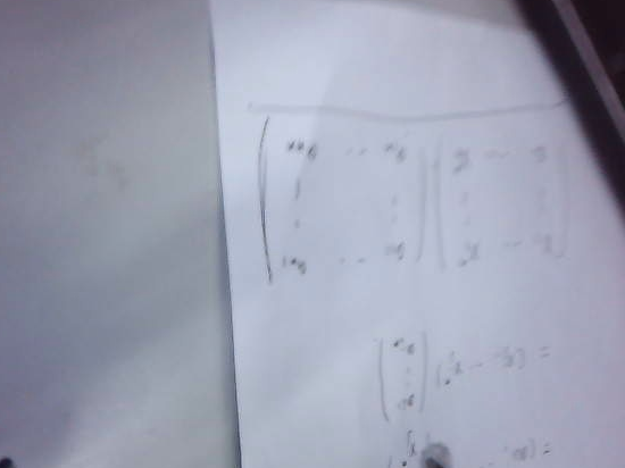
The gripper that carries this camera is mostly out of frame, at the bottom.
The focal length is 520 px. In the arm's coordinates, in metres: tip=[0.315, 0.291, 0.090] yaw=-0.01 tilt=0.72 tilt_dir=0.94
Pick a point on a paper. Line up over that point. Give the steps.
Paper: pixel (424, 222)
Where the gripper would land: (146, 394)
Gap right in the picture: about 0.099 m
Gap up in the picture: about 0.055 m
Picture right, in the arm's axes = (cos(yaw), sin(yaw)) = (cos(-0.01), sin(-0.01)) = (1.000, -0.010)
Picture up, in the arm's axes = (-sin(yaw), cos(yaw)) = (0.010, 1.000)
Move = gap right * picture right + gap up * picture up = 0.099 * (1.000, -0.010) + 0.055 * (0.010, 1.000) = (0.100, 0.054) m
Goal = tip + move = (0.315, 0.291) + (0.100, 0.054) = (0.415, 0.345) m
Distance to move = sqrt(0.100^2 + 0.054^2) = 0.114 m
Lined up already (within 0.02 m)? 0.114 >= 0.02, so no
